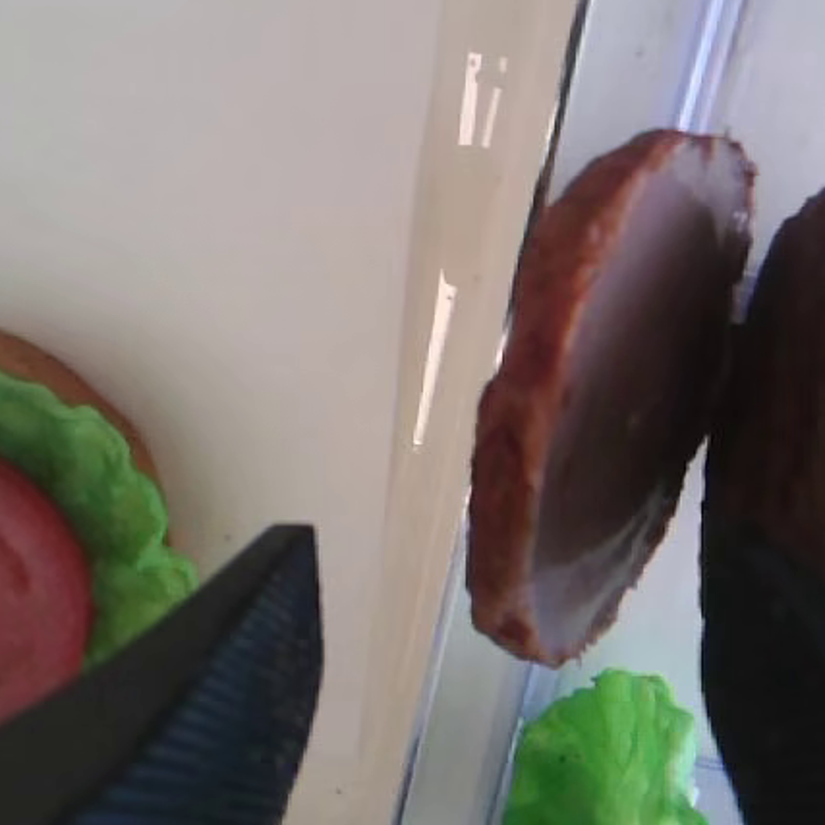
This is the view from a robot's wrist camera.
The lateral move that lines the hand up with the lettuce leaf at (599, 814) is 2 cm right.
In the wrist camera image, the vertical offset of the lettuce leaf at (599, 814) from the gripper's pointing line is 11 cm down.
